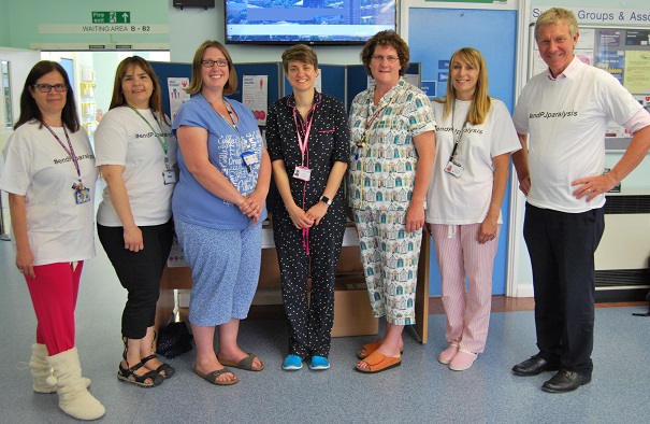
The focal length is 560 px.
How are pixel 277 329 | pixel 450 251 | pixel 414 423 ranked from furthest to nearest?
pixel 277 329 → pixel 450 251 → pixel 414 423

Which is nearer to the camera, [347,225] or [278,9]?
[347,225]

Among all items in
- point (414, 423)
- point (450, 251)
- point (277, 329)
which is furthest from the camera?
point (277, 329)

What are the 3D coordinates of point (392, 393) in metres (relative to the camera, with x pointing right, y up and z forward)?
(0.33, -0.88, 2.74)

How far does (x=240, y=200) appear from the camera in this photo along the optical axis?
8.73 ft

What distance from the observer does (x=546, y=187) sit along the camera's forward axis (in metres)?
2.67

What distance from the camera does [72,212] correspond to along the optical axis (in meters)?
2.46

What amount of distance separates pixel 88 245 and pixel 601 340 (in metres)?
2.88

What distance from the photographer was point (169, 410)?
2.58 m

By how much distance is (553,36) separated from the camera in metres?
2.54

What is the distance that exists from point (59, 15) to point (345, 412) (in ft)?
27.2

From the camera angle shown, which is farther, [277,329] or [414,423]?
[277,329]

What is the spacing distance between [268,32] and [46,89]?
198 cm

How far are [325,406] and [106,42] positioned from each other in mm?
7802

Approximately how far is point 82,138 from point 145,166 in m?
0.30

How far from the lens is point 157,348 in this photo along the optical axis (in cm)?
319

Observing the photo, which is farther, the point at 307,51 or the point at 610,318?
the point at 610,318

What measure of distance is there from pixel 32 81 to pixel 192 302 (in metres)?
1.24

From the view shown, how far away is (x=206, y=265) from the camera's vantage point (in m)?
2.71

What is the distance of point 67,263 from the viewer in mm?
2473

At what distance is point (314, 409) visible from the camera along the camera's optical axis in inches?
101

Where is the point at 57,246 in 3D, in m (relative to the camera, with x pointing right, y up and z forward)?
(-1.15, -0.15, 2.42)

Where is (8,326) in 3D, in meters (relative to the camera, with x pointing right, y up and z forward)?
(-2.00, -0.72, 3.55)
